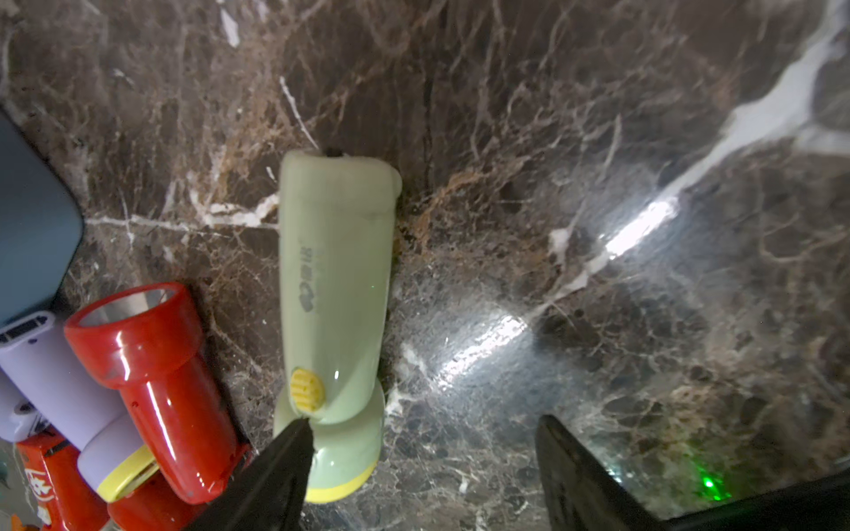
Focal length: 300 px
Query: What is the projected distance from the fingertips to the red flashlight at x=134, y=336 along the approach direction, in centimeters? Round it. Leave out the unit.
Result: 5
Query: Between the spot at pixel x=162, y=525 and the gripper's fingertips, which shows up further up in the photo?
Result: the gripper's fingertips
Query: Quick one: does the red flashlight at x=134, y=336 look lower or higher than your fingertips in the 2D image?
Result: higher
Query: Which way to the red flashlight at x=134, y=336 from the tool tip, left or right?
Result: left
